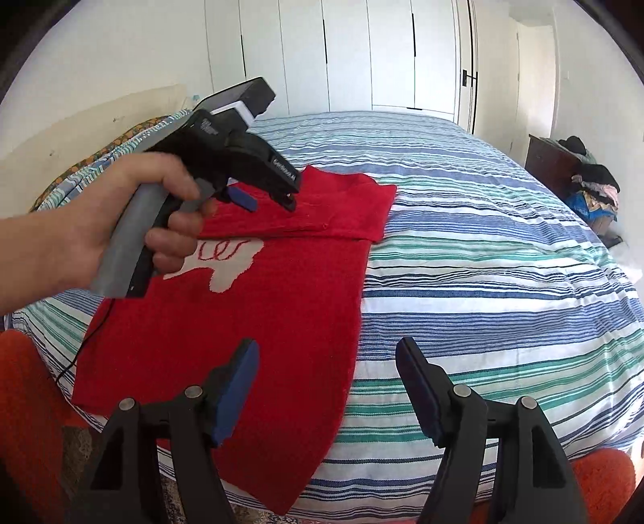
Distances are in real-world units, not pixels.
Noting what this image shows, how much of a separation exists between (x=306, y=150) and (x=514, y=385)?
2.316 ft

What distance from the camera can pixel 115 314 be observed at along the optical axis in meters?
0.221

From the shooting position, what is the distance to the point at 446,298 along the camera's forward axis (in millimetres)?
209

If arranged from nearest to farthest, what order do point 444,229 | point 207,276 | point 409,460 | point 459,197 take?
point 409,460 → point 207,276 → point 444,229 → point 459,197

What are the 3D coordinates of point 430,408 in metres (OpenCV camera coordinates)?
(0.036, 0.045, 0.070)

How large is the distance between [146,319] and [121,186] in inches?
6.09

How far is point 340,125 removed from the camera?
0.948 meters

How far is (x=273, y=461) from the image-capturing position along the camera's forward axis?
0.118 m

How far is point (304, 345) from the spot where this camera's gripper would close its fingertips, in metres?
0.059

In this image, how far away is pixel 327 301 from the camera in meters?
0.216

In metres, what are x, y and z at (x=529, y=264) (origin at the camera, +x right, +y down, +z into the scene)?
(0.261, -0.015, 0.238)

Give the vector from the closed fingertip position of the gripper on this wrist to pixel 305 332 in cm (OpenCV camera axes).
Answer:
(-1.8, 0.9, 6.3)

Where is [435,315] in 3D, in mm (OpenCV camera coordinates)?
(95, 34, 198)

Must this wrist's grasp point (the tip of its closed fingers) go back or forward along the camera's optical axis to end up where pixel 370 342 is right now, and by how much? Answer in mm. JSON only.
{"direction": "forward", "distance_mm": 55}

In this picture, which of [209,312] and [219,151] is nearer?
[219,151]

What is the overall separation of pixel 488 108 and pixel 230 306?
310.1cm

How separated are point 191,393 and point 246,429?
89 mm

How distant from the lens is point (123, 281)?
0.381 ft

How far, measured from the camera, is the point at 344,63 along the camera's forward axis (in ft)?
5.244

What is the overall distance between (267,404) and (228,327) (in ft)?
0.264

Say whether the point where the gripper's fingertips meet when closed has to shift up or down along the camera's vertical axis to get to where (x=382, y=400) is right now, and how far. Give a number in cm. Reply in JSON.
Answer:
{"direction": "down", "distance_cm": 4.7}

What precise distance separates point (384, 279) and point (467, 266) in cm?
10.2

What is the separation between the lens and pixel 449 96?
164.6 centimetres

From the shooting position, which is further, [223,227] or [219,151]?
[223,227]

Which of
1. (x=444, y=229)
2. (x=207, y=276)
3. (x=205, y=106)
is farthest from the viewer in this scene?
(x=444, y=229)

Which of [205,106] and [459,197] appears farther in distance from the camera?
[459,197]

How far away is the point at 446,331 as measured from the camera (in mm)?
184
